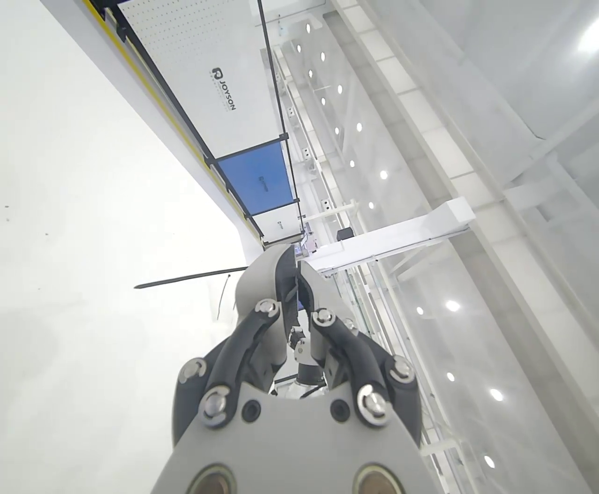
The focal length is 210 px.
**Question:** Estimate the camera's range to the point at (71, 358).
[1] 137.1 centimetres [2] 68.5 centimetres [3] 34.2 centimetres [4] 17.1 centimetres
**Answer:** [4] 17.1 centimetres

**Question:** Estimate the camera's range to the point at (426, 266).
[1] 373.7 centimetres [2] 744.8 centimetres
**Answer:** [1] 373.7 centimetres

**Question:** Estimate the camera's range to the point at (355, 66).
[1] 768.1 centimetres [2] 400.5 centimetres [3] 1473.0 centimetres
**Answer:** [2] 400.5 centimetres

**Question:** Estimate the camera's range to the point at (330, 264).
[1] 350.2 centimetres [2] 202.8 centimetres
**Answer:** [1] 350.2 centimetres

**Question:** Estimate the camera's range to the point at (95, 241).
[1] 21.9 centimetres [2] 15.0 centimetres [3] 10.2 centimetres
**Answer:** [1] 21.9 centimetres

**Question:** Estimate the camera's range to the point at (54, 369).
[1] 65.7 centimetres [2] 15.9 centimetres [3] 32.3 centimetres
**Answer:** [2] 15.9 centimetres

